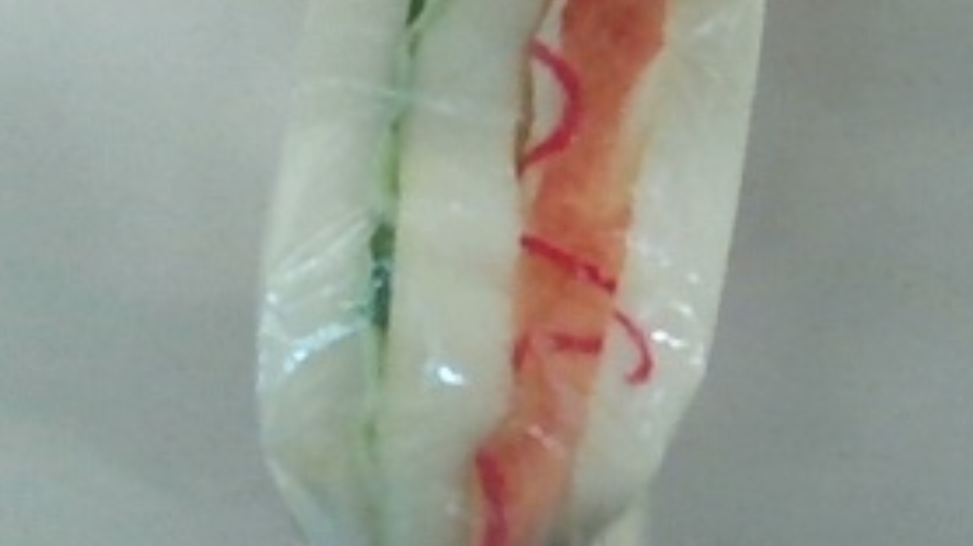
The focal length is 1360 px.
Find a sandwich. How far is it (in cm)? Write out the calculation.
Pixel: (512, 236)
Endpoints: (265, 247), (717, 325)
Apparent size = sqrt((717 - 265)**2 + (325 - 247)**2) = 459 px
True size ~ 4.6 cm
Depth = focal length * true size / apparent size = 1360 * 4.6 / 459 = 13.6 cm
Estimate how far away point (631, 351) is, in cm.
13.1
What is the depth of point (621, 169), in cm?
13.7
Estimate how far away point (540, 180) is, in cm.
13.6
